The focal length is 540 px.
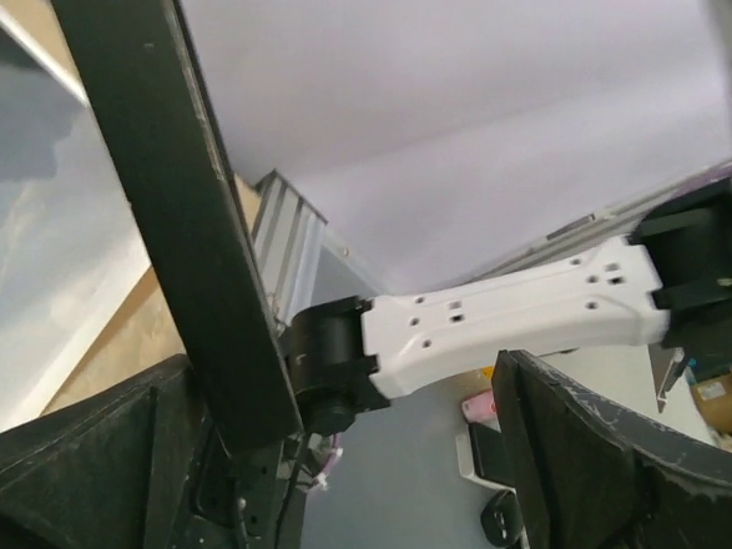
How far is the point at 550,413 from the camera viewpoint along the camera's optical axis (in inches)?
4.28

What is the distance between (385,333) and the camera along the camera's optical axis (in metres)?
0.376

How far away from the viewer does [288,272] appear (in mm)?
596

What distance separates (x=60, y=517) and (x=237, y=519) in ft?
1.173

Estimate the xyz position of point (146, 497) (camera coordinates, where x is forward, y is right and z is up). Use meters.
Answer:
(0.110, -0.045, -0.045)

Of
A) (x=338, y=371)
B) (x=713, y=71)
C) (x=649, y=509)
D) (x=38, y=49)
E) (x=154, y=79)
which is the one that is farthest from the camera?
(x=713, y=71)

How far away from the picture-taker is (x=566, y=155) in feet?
2.021

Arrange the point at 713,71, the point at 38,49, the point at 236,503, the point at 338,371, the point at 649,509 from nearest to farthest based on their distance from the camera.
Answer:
the point at 649,509
the point at 338,371
the point at 236,503
the point at 38,49
the point at 713,71

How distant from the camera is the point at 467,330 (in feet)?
1.167

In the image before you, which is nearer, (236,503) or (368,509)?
(236,503)

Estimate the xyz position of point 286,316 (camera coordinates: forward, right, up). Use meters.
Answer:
(0.560, -0.083, -0.043)

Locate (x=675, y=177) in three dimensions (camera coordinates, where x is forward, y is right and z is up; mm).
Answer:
(636, 375, 117)

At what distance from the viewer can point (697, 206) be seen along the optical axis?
334 mm

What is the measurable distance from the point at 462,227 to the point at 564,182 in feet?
0.458

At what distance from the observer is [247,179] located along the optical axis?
660 millimetres

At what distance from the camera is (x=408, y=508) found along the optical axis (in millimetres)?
594

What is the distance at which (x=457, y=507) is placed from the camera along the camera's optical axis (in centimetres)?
67.6

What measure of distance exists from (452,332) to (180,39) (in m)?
0.290

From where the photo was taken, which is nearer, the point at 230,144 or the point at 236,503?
the point at 236,503

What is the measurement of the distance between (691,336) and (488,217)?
0.393 metres

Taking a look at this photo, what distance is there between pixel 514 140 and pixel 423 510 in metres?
0.436

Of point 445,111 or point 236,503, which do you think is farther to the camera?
point 445,111

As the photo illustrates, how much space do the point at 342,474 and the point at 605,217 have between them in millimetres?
447
